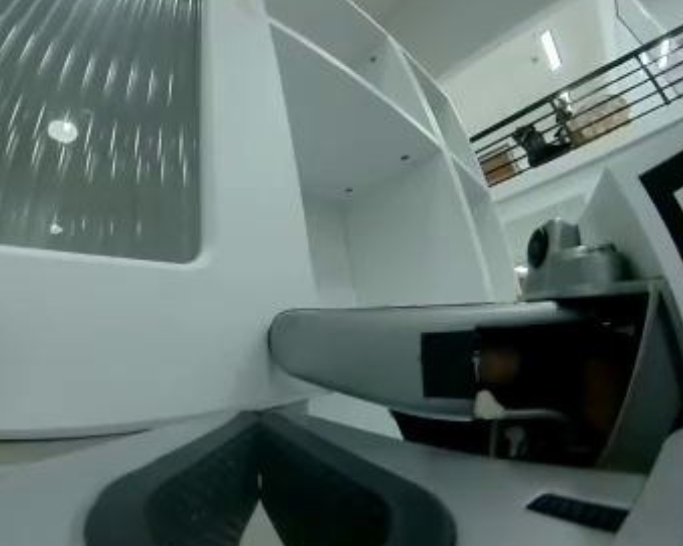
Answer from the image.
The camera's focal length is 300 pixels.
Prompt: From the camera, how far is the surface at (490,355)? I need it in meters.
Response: 0.086 m

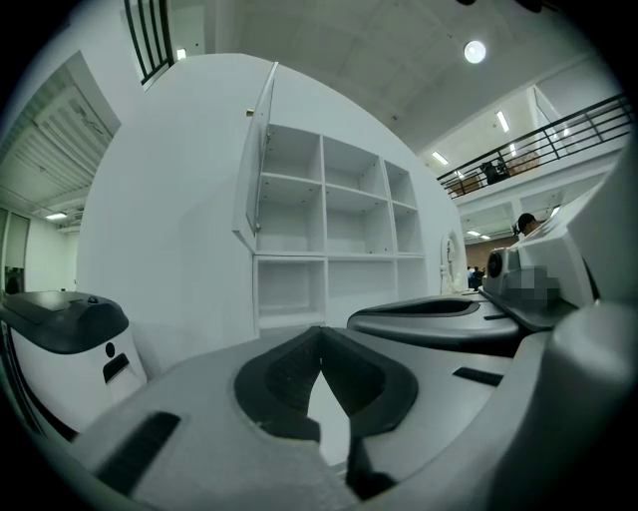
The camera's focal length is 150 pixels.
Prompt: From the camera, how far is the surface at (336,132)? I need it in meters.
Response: 0.997 m

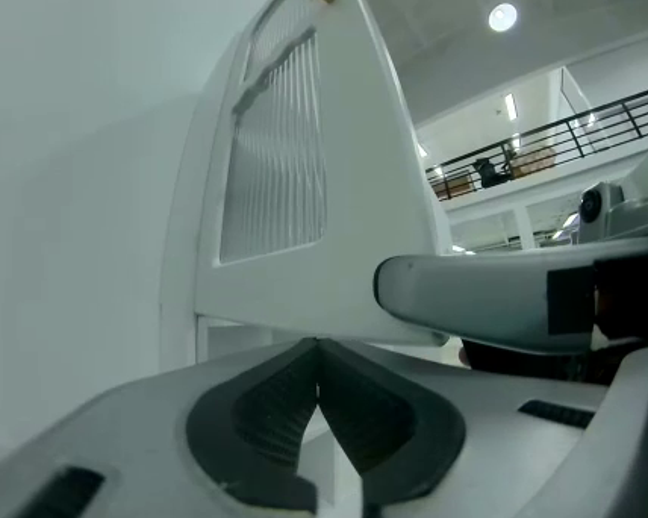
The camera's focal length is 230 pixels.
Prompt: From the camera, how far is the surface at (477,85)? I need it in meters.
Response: 3.262 m

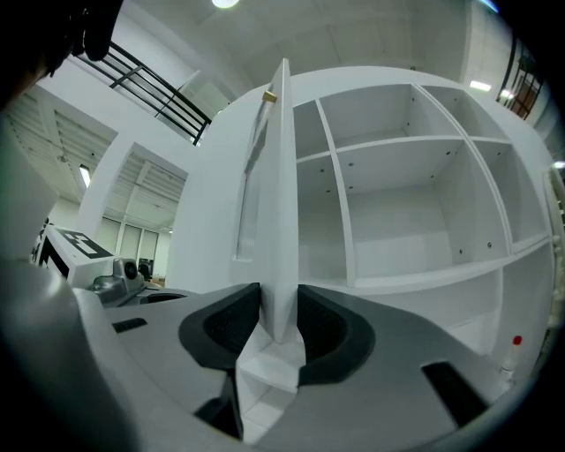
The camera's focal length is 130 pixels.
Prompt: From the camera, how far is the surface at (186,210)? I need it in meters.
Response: 1.127 m

